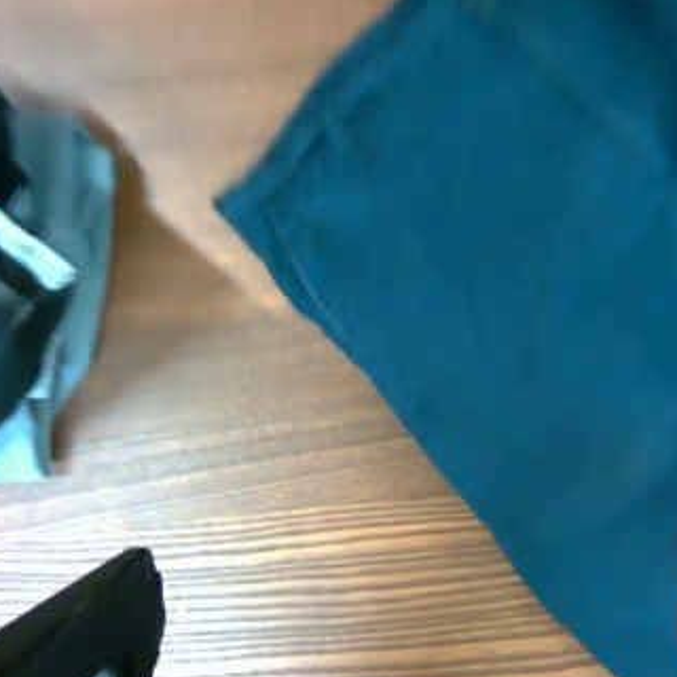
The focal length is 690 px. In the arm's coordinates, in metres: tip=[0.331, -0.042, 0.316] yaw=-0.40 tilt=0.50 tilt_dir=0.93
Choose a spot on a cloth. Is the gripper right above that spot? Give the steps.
Cloth: at (557, 204)
Where the gripper would land: (357, 408)
Error right in the picture ≈ 0.120 m
Error up in the picture ≈ 0.127 m
Picture right, in the arm's axes = (cos(yaw), sin(yaw)) = (cos(-0.40), sin(-0.40)) = (0.921, -0.389)
Picture up, in the arm's axes = (-sin(yaw), cos(yaw)) = (0.389, 0.921)
Move = error right × picture right + error up × picture up = 0.120 × (0.921, -0.389) + 0.127 × (0.389, 0.921) = (0.160, 0.070) m
Target = tip + move = (0.331, -0.042) + (0.160, 0.070) = (0.491, 0.028) m
Length of the move = √(0.160² + 0.070²) = 0.175 m
Lined up (within 0.02 m)? 0.175 ≥ 0.02, so no
